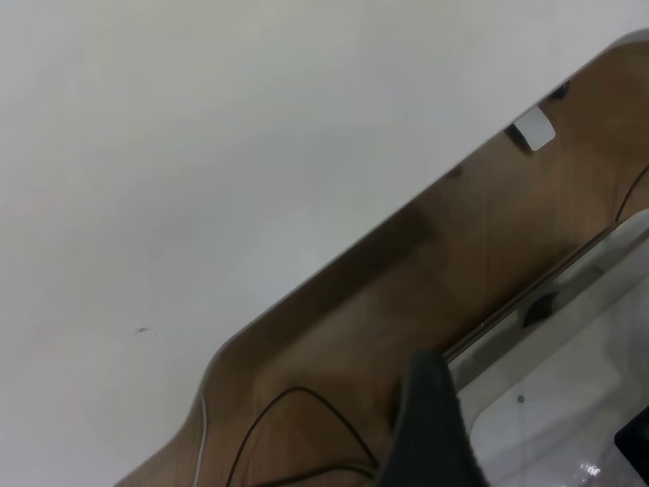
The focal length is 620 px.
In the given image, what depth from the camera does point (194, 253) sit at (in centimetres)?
35.7

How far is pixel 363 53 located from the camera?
393 millimetres

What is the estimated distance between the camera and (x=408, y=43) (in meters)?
0.397

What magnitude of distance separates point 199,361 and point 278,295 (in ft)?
0.185

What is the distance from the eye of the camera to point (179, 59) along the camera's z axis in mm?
384

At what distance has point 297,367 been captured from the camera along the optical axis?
3.527 feet

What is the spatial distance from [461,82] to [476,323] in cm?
78.3

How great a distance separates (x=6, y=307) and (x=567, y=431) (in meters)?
0.644

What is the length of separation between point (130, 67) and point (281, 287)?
16.4cm

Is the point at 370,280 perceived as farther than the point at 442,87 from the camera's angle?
Yes

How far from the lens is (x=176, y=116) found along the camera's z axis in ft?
1.232

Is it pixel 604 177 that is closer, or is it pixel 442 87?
pixel 442 87

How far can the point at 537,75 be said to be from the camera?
398mm

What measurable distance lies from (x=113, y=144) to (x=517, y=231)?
92.1cm

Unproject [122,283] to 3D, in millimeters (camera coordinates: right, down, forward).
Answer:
(-118, 18, 351)

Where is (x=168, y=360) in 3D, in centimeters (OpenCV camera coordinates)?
(-8.9, 6.1, 34.3)

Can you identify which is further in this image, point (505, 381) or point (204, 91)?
point (505, 381)

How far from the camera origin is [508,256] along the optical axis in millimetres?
1153

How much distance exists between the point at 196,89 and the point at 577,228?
3.107ft

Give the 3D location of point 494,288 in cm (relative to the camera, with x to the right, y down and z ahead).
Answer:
(29.9, 7.0, 114.2)

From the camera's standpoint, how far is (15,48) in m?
0.378
